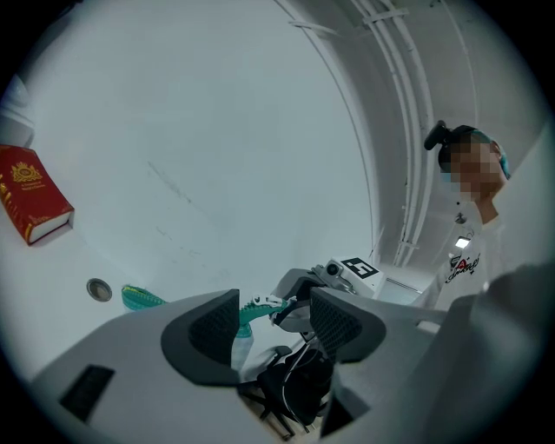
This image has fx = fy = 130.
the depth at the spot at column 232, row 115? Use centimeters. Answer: Approximately 34.3 cm.
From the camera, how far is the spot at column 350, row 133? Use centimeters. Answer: Approximately 75.5 cm.
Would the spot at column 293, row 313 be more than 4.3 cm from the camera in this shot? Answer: Yes.
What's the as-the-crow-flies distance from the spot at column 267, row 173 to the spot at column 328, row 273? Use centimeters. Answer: Approximately 39.6 cm.
